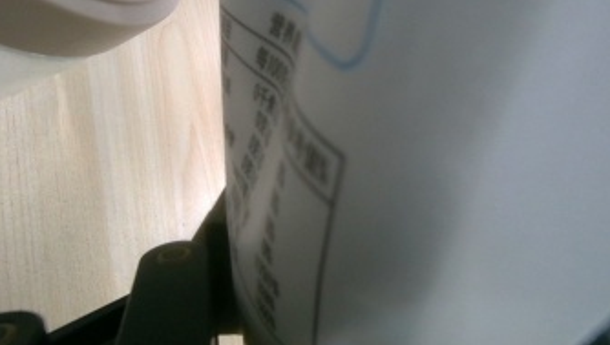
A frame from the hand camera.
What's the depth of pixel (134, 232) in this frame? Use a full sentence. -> In this image, the depth of pixel (134, 232) is roughly 0.177 meters.
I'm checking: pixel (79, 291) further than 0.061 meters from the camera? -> yes
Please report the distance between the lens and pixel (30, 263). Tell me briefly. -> The z-distance from the camera to pixel (30, 263) is 0.136 meters.
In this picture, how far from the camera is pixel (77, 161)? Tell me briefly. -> The picture puts pixel (77, 161) at a depth of 0.161 meters.
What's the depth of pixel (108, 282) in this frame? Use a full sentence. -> The estimated depth of pixel (108, 282) from the camera is 0.160 meters.
